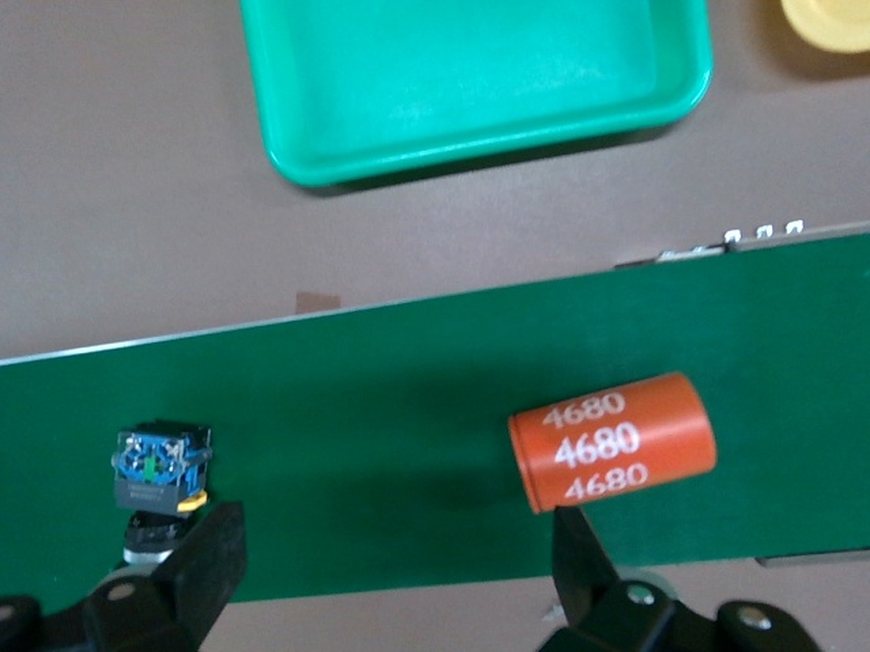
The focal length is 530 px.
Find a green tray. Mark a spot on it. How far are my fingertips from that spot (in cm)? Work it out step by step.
Where the fingertips would meet: at (403, 519), depth ≈ 16.4 cm
Green tray: at (373, 87), depth ≈ 32.0 cm
Ahead = object depth - fingertip depth = 32.0 - 16.4 = 15.6 cm
Right of the fingertips ≈ -2.9 cm
Down from the fingertips ≈ -20.7 cm
Distance = √(ahead² + right² + down²) = √(15.6² + (-2.9)² + (-20.7)²) = 26.1 cm
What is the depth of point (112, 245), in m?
0.347
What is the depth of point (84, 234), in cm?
34.8
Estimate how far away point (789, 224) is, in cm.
30.5
